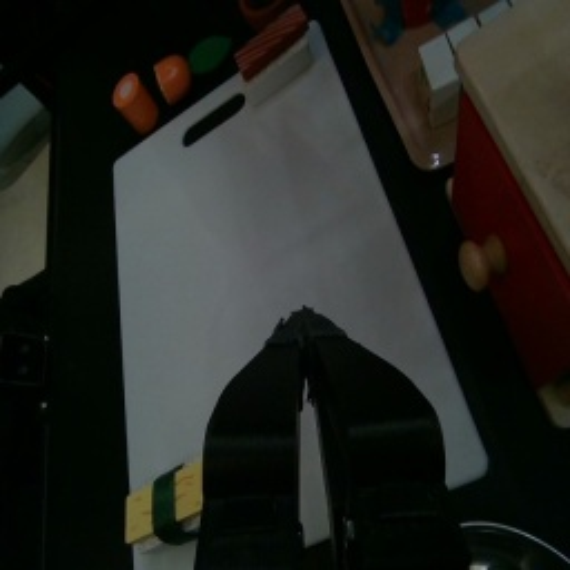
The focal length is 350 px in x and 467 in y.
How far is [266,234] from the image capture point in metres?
0.346

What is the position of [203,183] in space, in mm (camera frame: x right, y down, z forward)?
(-95, -89, 406)

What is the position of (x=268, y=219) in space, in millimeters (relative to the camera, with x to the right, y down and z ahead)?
(-17, -50, 351)

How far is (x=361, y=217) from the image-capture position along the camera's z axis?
0.309 meters

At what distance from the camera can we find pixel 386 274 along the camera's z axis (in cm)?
28.3

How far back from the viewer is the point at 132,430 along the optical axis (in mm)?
341

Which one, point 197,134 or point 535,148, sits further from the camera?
point 197,134

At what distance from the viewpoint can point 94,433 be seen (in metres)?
0.364

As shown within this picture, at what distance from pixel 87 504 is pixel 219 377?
6.61 inches

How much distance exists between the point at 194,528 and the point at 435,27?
0.402 metres

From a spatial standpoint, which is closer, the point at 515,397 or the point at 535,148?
the point at 535,148

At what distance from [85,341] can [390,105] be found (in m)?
0.388

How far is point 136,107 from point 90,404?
280 mm

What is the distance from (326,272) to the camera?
306mm

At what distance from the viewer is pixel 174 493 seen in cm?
26.7

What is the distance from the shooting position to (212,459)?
71 mm

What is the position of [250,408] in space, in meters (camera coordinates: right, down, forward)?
(-0.008, 0.021, 0.080)

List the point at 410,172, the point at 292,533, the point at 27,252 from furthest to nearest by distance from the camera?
the point at 27,252 → the point at 410,172 → the point at 292,533

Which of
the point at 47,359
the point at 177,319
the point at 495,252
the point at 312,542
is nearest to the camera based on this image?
the point at 495,252

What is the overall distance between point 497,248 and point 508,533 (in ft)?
0.391

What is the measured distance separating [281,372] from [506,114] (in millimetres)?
158

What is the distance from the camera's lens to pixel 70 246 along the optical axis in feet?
1.587

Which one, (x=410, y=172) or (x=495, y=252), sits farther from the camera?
(x=410, y=172)
